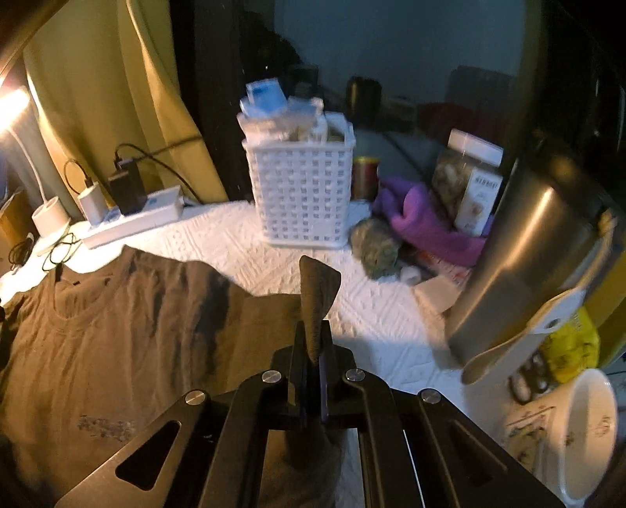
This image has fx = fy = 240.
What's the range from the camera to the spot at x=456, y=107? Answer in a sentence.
The camera is 29.5 cm from the spot at x=456, y=107.
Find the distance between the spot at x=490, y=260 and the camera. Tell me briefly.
Looks like 11.6 cm.
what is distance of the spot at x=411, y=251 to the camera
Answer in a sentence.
It's about 22.7 cm away.
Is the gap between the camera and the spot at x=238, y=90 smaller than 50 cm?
Yes
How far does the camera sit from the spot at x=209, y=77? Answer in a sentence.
The depth is 21.9 cm.
